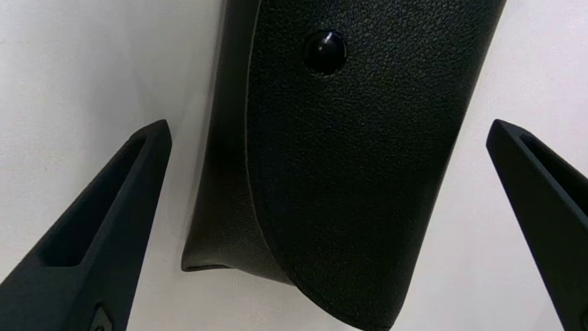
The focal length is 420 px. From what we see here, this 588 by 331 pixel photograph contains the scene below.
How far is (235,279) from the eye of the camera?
0.525 feet

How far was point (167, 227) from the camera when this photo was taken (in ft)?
0.466

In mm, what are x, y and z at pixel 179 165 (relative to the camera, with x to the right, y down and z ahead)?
(-36, 0, 133)

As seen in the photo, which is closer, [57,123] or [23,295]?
[23,295]

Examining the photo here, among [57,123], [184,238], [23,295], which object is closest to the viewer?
[23,295]

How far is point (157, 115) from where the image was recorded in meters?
0.124

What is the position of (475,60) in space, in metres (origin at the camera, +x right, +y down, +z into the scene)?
(0.046, -0.027, 0.105)

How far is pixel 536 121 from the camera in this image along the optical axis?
6.72 inches

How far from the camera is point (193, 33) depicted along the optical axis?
0.384 ft

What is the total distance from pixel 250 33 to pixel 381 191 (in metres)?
0.053

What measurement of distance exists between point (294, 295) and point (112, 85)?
107 millimetres

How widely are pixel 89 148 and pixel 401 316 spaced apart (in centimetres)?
15.4

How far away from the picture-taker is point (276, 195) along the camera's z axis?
10.6 centimetres

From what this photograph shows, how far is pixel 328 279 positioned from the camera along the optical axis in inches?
4.82

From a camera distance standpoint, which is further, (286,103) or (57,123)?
(57,123)

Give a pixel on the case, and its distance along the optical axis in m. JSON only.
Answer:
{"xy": [356, 171], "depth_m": 0.109}

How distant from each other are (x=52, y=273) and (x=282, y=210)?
0.174 ft

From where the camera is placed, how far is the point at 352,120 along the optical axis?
0.102 meters
